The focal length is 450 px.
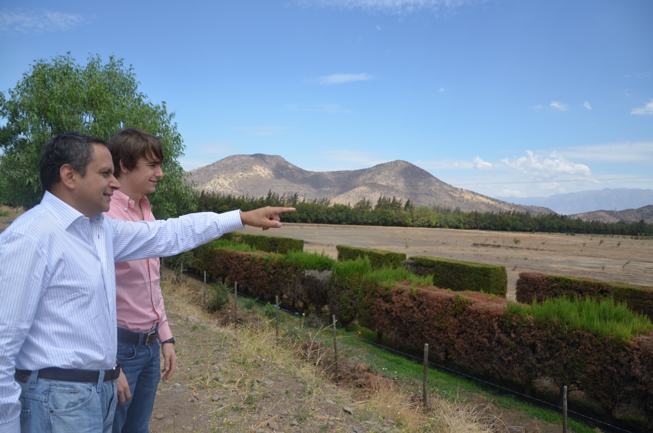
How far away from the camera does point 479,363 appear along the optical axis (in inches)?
295

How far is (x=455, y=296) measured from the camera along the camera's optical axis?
7931 mm

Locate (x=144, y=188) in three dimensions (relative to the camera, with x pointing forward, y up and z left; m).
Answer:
(2.22, 0.14, 0.89)

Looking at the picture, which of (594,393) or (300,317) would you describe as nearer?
(594,393)

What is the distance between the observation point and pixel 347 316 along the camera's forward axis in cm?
1059

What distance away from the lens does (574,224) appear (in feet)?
215

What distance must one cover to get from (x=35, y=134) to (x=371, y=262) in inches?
382

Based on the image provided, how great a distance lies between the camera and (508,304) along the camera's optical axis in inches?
279

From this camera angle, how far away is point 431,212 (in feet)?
241

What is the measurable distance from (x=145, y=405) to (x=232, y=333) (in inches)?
214

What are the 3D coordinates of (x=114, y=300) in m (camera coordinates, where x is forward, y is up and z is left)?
(1.62, -0.30, 0.76)

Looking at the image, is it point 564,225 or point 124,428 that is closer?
point 124,428

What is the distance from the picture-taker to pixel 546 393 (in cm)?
719

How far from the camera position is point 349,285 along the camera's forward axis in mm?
10542

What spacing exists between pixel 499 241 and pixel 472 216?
31.8 m

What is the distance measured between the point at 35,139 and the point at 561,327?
12721mm

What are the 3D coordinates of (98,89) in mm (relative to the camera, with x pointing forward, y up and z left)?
(12253, 3421, 6155)

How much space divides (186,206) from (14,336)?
16.3 metres

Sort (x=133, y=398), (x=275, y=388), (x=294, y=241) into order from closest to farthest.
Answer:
(x=133, y=398)
(x=275, y=388)
(x=294, y=241)

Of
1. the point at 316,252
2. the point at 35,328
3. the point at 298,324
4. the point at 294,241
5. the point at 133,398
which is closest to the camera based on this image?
the point at 35,328

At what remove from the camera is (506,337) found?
7017 mm

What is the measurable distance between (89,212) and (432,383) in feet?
22.5

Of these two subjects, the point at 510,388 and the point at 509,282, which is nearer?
the point at 510,388
